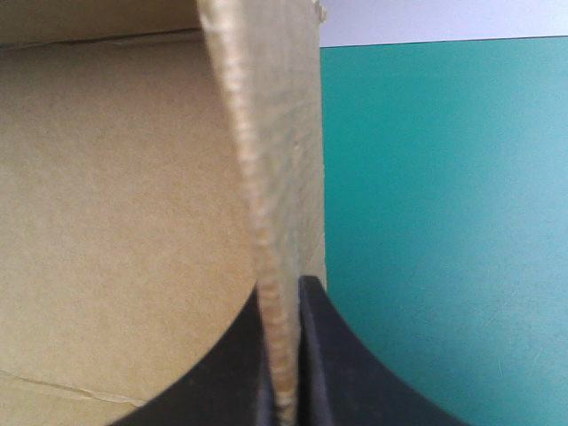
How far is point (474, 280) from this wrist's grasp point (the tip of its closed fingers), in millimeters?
351

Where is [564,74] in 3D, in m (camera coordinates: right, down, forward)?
(0.295, -0.124, 0.465)

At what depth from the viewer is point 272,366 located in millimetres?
79

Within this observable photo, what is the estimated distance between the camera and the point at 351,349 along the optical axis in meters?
0.083

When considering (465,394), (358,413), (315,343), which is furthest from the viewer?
(465,394)

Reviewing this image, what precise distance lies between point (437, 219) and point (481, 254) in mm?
56

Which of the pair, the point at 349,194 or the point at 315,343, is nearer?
the point at 315,343

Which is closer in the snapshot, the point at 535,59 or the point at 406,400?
the point at 406,400

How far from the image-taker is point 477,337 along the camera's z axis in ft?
1.299

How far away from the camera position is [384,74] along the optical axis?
592 mm

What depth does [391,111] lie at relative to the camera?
0.558m

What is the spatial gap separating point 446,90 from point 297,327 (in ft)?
1.638

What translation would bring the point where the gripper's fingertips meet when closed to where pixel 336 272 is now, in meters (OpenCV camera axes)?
(0.059, 0.058, 0.370)

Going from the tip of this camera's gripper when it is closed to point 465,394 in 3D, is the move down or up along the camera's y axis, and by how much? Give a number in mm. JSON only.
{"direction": "down", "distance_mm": 141}

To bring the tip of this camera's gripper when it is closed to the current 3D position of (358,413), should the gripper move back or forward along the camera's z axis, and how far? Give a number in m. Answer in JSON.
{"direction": "back", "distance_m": 0.060}

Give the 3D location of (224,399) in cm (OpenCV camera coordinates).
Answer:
(-0.9, 3.1, 6.5)

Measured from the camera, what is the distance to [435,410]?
0.064m

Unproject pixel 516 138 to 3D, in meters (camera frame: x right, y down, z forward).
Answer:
(0.242, -0.055, 0.459)

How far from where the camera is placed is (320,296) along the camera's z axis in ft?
0.342

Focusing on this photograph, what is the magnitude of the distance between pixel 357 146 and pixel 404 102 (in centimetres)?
8.0

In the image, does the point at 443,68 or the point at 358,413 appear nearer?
the point at 358,413

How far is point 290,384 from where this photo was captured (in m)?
0.089

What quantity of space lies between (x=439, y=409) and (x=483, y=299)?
0.386 meters

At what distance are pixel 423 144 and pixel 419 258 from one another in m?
0.140

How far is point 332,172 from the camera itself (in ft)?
1.838

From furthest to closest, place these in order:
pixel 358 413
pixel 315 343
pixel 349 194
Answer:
pixel 349 194 → pixel 315 343 → pixel 358 413

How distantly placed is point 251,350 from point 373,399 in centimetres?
2.5
